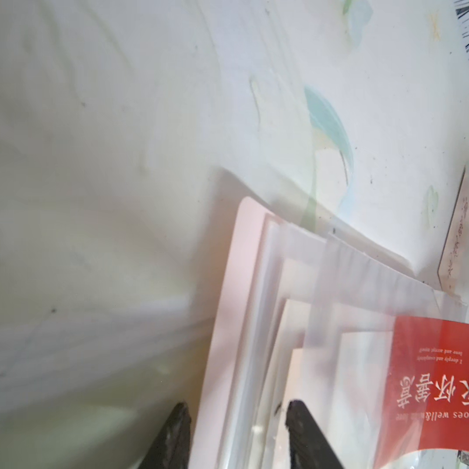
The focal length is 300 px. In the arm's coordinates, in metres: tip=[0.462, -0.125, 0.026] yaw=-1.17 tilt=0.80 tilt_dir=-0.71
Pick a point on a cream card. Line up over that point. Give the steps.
Cream card: at (457, 236)
Going straight down, the gripper lands at: (223, 404)
Offset right in the image: about 0.375 m
Offset up in the image: about 0.030 m
Image right, in the arm's axes = (cos(yaw), sin(yaw)) = (cos(-1.17), sin(-1.17)) = (0.390, -0.921)
Image up, in the arm's axes = (-sin(yaw), cos(yaw)) = (0.921, 0.390)
Move = offset right * image right + offset up * image up = 0.375 * (0.390, -0.921) + 0.030 * (0.921, 0.390) = (0.174, -0.334) m
Target = tip + move = (0.462, -0.125) + (0.174, -0.334) = (0.636, -0.459) m
Distance to move = sqrt(0.174^2 + (-0.334)^2) = 0.377 m
Lined up to begin with (within 0.02 m)? 0.377 >= 0.02, so no
